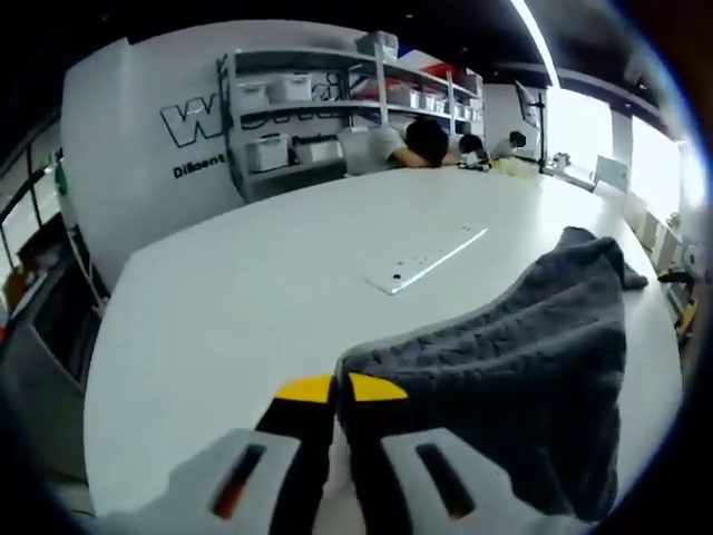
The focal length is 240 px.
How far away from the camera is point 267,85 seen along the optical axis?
1.432 m

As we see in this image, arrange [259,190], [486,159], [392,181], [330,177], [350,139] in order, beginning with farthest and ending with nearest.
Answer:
[330,177] > [259,190] > [350,139] > [486,159] > [392,181]

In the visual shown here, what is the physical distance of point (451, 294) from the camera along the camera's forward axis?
285mm

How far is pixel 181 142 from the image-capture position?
142.9cm

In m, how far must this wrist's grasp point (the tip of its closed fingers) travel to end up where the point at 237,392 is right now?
0.140

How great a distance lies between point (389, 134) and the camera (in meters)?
1.136

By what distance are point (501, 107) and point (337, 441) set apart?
6133mm

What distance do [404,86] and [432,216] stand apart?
3.003m

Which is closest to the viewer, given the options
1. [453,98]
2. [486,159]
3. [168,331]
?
[168,331]

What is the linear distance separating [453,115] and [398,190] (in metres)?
3.559

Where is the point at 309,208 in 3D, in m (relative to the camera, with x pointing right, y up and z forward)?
(-0.120, 0.162, 0.630)

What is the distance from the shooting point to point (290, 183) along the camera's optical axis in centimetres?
206.0

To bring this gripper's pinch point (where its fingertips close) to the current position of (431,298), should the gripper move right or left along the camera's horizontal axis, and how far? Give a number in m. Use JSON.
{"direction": "right", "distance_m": 0.103}

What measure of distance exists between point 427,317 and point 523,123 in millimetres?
5914

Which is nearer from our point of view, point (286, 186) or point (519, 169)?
point (519, 169)

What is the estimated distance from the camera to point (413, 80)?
8.320ft

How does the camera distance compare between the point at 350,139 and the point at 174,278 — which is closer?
the point at 174,278

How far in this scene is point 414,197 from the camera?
657 millimetres

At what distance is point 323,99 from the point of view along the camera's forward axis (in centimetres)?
218.9

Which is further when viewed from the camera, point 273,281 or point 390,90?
point 390,90

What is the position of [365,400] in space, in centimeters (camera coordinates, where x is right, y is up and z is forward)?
(0.5, -5.2, 8.1)

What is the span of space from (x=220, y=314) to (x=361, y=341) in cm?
19.6

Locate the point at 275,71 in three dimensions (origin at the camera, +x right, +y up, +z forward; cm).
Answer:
(-75.8, 193.2, 162.3)

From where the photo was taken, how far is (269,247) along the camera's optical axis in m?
0.441

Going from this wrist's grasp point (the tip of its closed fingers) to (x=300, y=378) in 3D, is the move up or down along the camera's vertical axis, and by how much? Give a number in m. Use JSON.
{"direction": "down", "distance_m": 0.053}

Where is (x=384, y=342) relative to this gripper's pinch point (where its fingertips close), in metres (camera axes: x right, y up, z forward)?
(0.035, -0.025, 0.102)

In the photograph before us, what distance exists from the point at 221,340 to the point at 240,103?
1896 mm
